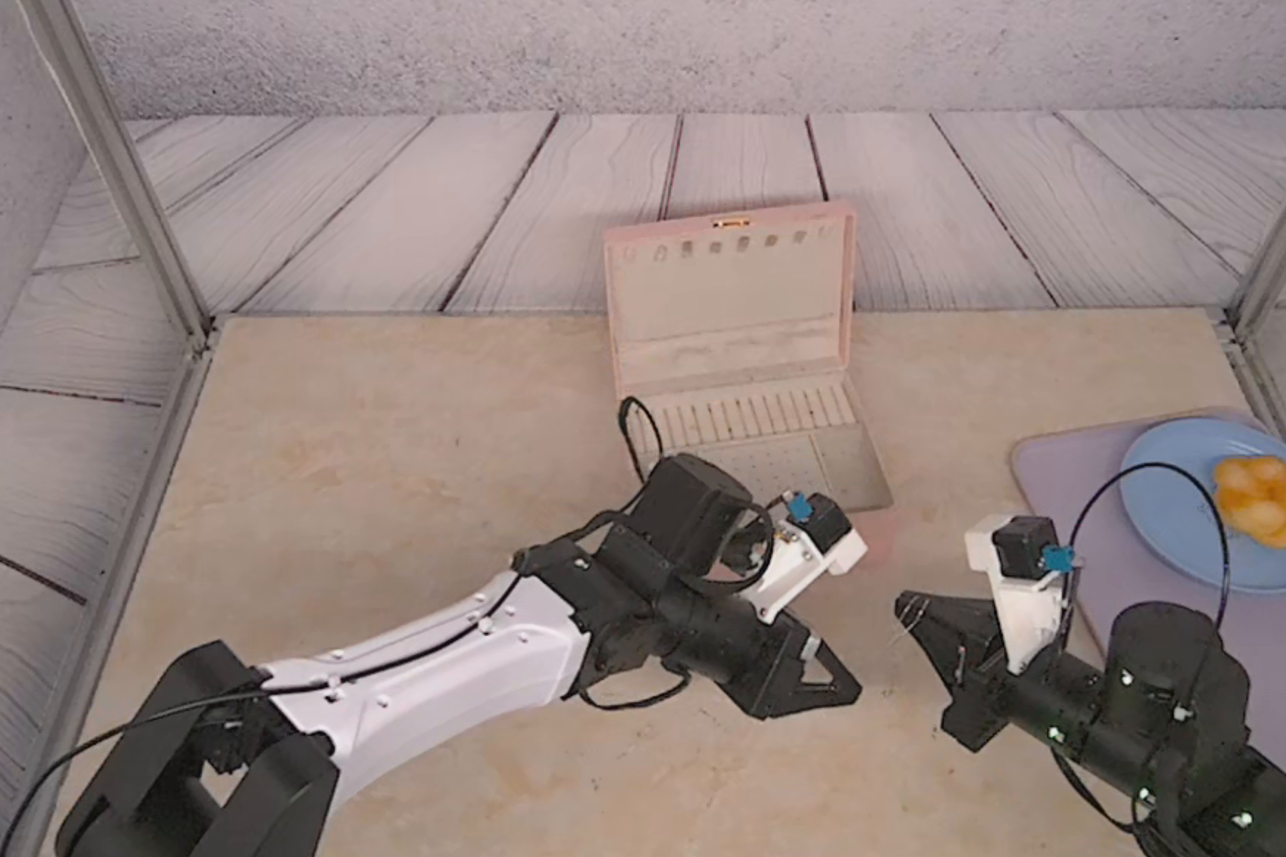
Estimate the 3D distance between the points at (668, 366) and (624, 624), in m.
0.458
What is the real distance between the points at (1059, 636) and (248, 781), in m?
0.511
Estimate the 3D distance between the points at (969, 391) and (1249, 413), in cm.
28.5
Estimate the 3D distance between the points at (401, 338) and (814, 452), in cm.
48.9
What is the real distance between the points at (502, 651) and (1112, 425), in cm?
78.6
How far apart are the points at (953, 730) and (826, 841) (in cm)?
22.3
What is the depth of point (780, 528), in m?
0.753
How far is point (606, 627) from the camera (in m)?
0.616
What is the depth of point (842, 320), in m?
1.061
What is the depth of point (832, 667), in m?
0.758
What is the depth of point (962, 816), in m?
0.880
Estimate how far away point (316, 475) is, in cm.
110.1
